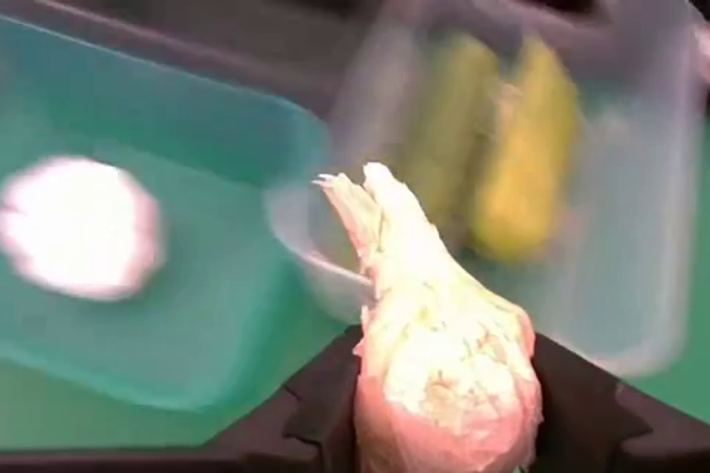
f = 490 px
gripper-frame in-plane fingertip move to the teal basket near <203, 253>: Left: 97 mm and down: 21 mm.
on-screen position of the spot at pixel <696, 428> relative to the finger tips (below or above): Below.
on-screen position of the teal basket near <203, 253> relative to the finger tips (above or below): Above.
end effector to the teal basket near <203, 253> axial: 129 mm.
